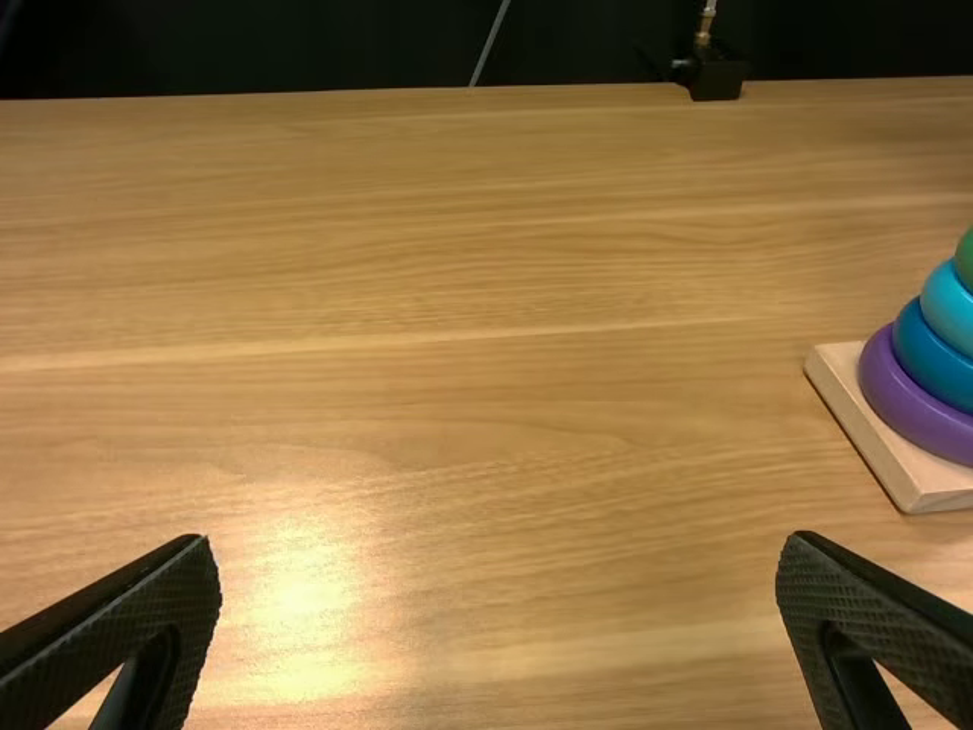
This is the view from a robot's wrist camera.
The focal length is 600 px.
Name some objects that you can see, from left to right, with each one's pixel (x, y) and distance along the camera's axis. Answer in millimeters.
colorful ring stacking toy: [937, 367], 221 mm
colorful ring stacking toy: [944, 431], 224 mm

